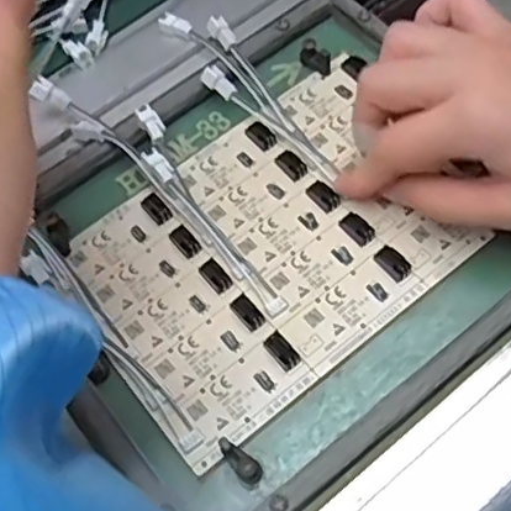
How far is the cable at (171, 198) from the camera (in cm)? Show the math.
Opposite edges: (39, 74), (286, 304)
Actual size ~ 16.2 cm
Apparent size = sqrt((286 - 39)**2 + (304 - 74)**2) = 338 px
Focal length ~ 700 px
Distance = focal length * actual size / apparent size = 700 * 16.2 / 338 = 33.6 cm
